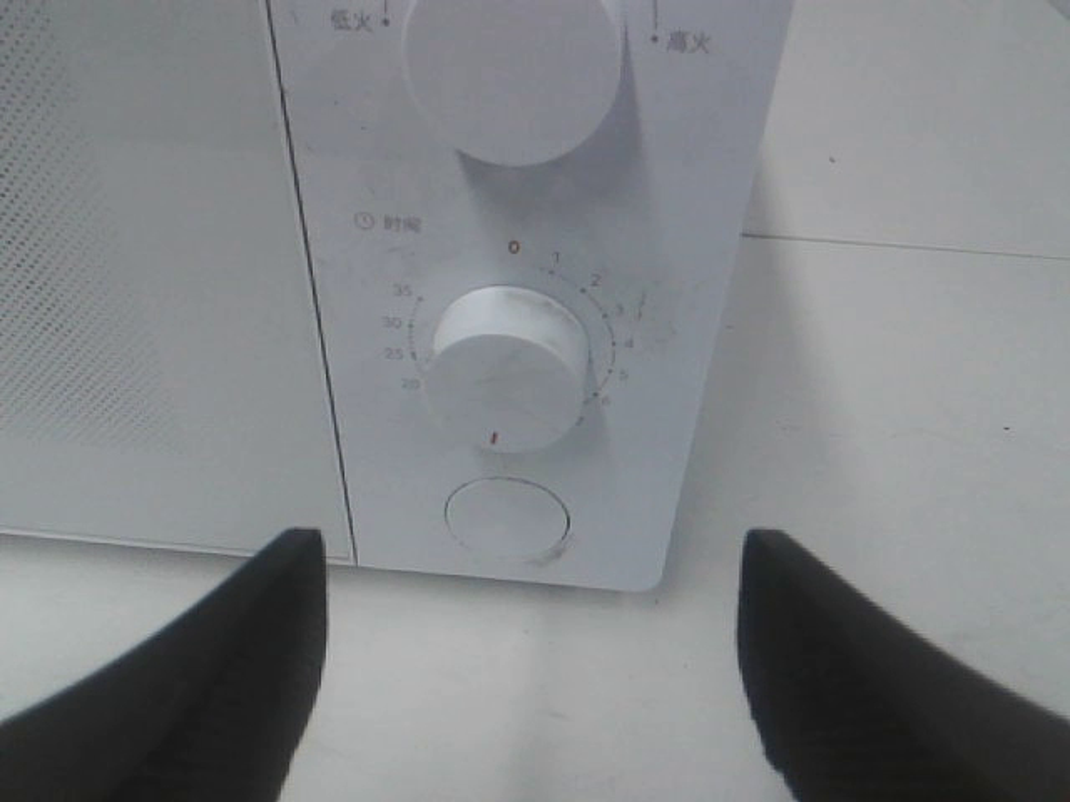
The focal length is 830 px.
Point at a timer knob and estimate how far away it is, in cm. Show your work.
Pixel: (505, 363)
Edge pixels: (492, 449), (527, 289)
Size in the image = √((527 - 492)² + (449 - 289)²) = 164 px
True size ≈ 3.9 cm
Distance from the camera = focal length × true size / size in the image = 830 × 3.9 / 164 = 19.7 cm
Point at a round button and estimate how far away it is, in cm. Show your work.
Pixel: (505, 518)
Edge pixels: (445, 519), (569, 519)
Size in the image = 569 - 445 = 124 px
True size ≈ 3.6 cm
Distance from the camera = focal length × true size / size in the image = 830 × 3.6 / 124 = 24.1 cm
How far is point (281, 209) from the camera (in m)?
0.18
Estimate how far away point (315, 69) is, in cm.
16.1
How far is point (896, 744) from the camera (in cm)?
7.7
